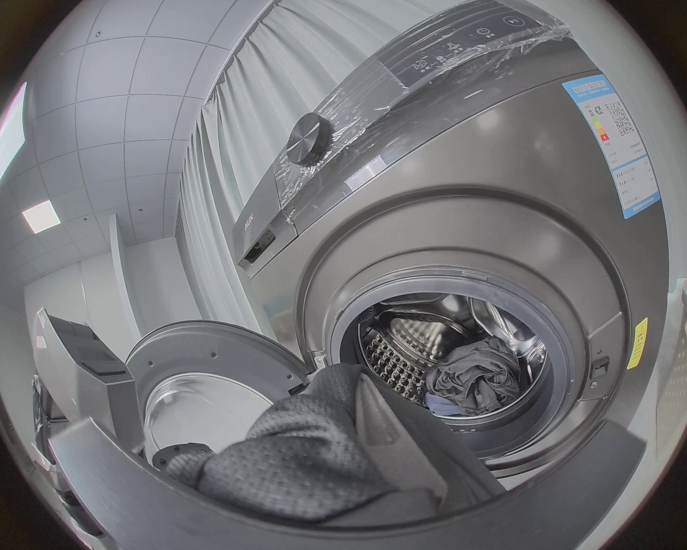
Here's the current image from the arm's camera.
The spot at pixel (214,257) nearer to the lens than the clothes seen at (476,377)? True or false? false
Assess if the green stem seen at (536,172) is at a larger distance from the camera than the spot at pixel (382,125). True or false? I can't tell, because I don't see any green stem.
